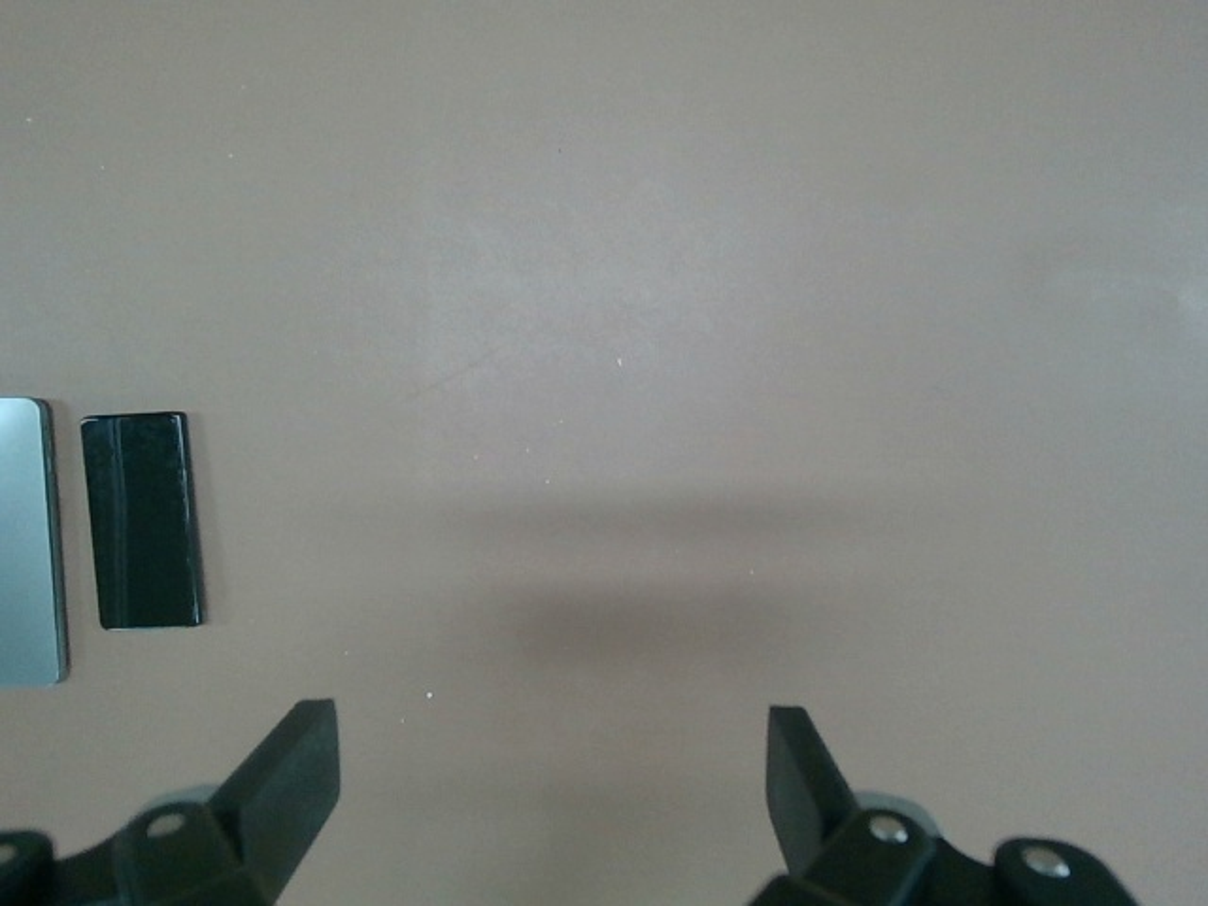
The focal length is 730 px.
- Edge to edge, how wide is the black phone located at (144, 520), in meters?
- 0.077 meters
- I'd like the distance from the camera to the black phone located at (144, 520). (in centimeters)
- 52.6 centimeters
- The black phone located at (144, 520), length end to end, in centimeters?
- 15.7 centimeters
